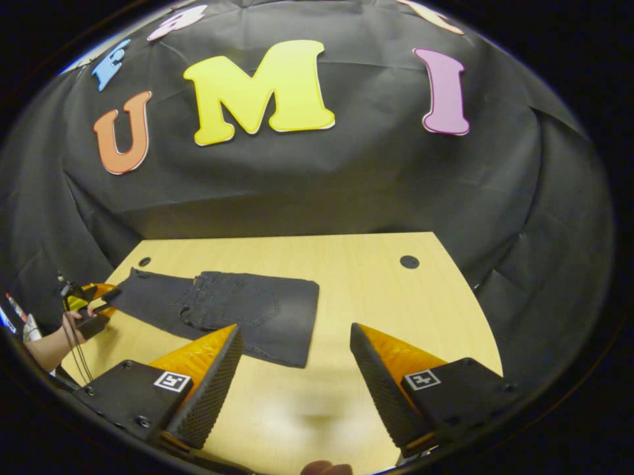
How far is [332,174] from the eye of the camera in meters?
0.49

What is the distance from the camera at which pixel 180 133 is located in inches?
15.95

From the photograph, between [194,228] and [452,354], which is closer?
[452,354]

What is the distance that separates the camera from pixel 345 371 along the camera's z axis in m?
0.29

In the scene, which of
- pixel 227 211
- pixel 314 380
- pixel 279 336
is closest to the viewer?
pixel 314 380

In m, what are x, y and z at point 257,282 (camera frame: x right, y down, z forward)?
(-0.137, 0.121, 0.472)

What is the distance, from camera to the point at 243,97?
372mm

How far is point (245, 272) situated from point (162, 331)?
0.28 m

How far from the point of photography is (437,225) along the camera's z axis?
22.90 inches

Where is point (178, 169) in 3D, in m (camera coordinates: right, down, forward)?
(-0.378, -0.222, 0.468)

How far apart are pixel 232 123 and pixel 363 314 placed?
1.892ft

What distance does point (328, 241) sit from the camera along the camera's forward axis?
62.0 cm

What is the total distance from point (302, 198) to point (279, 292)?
0.887 ft

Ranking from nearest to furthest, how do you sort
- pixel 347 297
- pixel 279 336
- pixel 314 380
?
pixel 314 380, pixel 279 336, pixel 347 297

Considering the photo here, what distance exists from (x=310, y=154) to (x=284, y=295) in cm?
36.7

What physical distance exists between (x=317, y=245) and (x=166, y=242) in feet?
1.89

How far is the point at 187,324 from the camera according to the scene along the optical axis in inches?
14.30

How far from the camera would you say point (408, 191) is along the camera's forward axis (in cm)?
52.0

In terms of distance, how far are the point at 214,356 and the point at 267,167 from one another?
0.48 meters

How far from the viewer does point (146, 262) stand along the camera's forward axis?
55.6 centimetres

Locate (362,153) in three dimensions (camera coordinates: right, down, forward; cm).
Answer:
(11.2, -22.4, 45.5)

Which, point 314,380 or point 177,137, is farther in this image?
point 177,137
